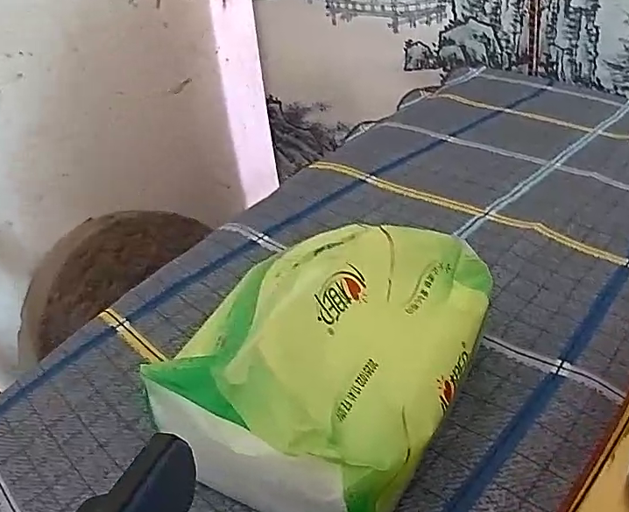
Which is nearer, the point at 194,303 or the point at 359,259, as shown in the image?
the point at 359,259

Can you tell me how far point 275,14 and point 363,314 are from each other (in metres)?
0.813

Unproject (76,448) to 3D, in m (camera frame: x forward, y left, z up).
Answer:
(0.229, 0.117, -0.088)

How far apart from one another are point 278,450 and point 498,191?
292mm

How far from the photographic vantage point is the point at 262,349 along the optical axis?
0.172 m

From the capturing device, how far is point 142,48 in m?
0.850

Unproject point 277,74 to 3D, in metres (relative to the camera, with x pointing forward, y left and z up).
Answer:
(0.946, 0.075, 0.327)

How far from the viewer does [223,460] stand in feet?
0.581

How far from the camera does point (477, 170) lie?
16.40 inches

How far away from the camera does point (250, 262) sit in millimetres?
341

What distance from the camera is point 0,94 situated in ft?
2.216

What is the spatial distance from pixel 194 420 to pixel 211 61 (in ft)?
2.989

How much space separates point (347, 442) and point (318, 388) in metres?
0.020

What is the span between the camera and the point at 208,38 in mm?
947

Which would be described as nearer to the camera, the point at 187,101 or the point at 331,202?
the point at 331,202

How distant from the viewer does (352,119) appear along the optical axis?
91.0cm

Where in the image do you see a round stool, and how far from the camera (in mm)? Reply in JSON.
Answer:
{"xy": [100, 268], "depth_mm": 785}

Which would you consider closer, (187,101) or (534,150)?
(534,150)

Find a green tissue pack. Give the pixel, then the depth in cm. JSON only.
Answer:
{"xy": [328, 363], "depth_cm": 18.2}
